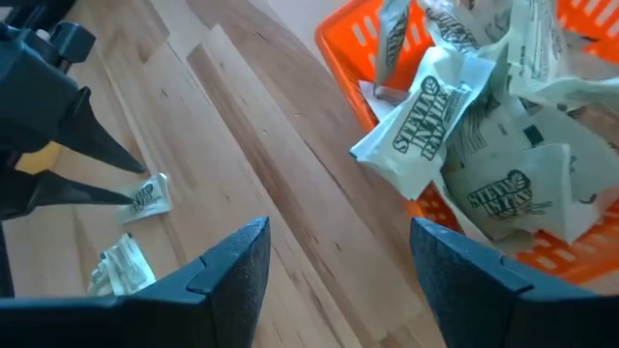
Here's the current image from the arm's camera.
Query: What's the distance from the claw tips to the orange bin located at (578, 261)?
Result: Distance from the fingertips to the orange bin: 82 millimeters.
